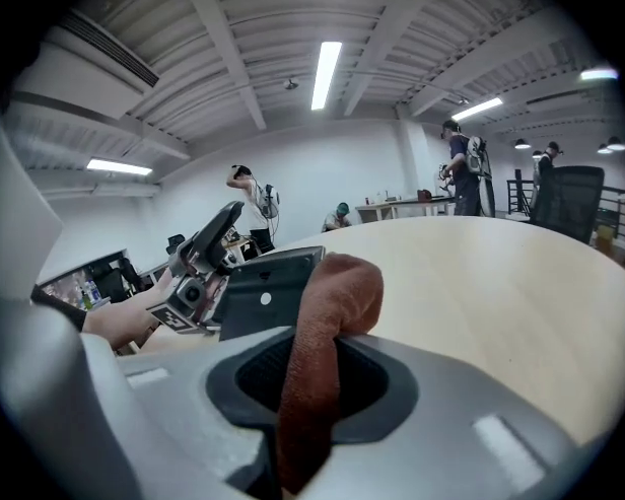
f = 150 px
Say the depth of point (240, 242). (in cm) That's 177.4 centimeters.
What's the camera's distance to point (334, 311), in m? Roughly 0.087 meters.
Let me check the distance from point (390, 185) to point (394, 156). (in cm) 72.6 centimeters or so.
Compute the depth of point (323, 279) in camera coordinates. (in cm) Roughly 10.1 centimeters.
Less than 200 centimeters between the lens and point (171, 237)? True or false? false
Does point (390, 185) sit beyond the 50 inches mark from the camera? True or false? true
